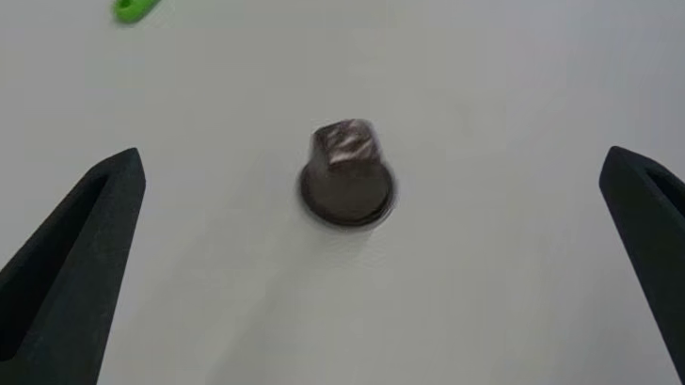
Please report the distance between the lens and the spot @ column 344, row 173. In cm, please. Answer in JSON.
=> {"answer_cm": 20.0}
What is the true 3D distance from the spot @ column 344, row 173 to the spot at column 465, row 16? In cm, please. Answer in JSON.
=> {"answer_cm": 12.1}
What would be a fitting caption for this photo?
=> Small dark object between open gripper fingers
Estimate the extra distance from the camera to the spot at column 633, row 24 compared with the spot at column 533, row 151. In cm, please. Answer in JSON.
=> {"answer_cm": 4.0}
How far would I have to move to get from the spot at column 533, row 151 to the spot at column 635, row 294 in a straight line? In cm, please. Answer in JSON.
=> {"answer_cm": 6.4}
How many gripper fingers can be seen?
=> Two
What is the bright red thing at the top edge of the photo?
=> The thing at the top edge is bright green, not red, and only part of it is in view.
